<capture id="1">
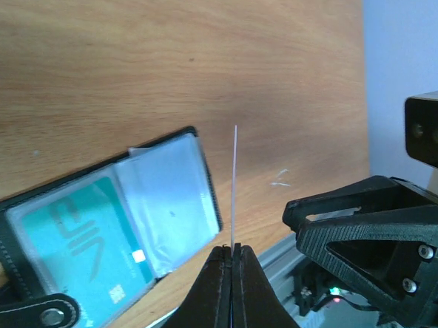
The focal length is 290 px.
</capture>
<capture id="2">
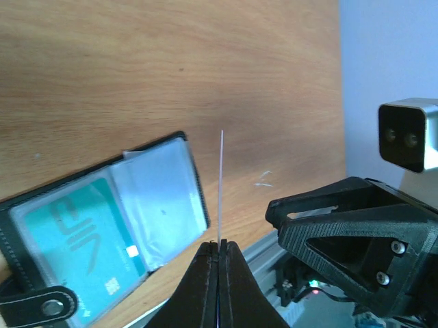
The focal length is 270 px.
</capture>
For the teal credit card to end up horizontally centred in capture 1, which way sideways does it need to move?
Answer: right
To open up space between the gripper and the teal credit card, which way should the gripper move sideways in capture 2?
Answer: right
